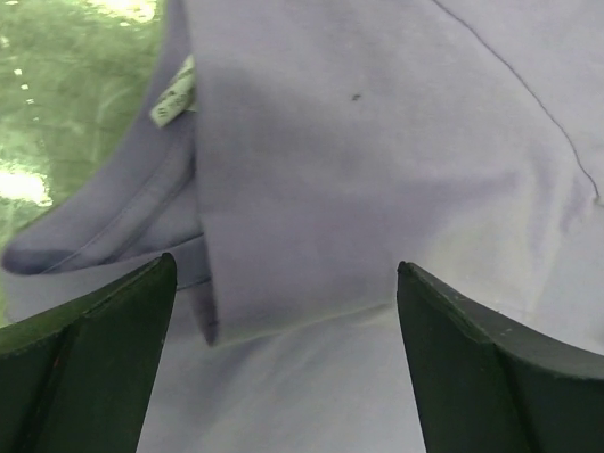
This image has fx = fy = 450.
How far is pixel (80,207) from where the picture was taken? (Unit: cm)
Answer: Pixel (80,207) sits about 15.2 cm away.
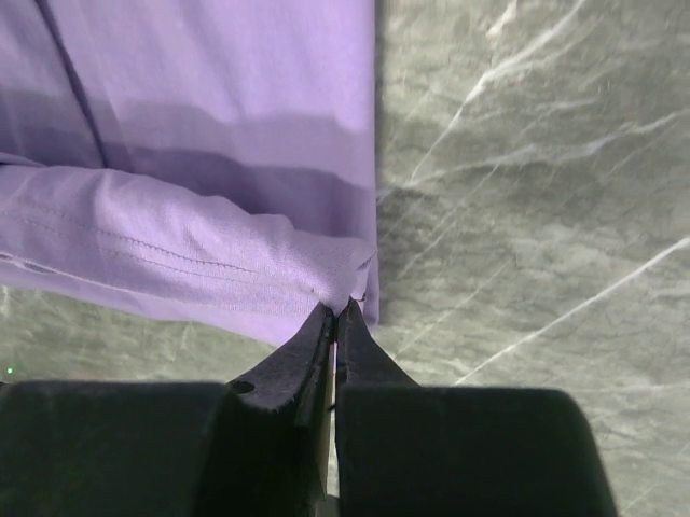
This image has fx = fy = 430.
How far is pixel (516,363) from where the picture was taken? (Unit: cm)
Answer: Pixel (516,363) sits about 23.3 cm away.
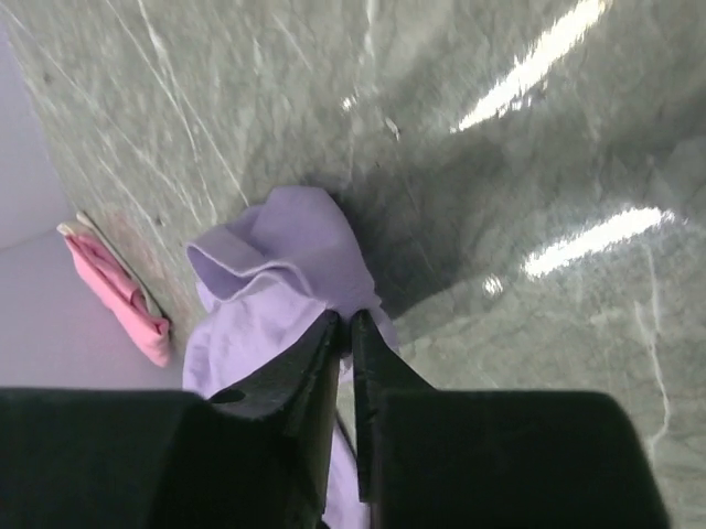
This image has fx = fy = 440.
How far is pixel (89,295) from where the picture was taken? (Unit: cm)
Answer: Pixel (89,295) sits about 90.2 cm away.
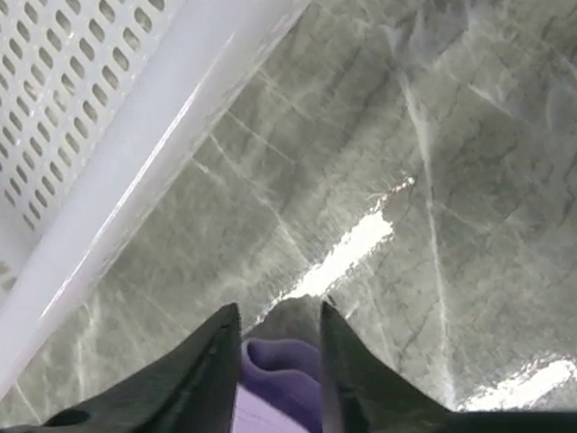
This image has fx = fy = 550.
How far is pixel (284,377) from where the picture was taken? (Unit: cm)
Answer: Pixel (284,377) sits about 20.4 cm away.
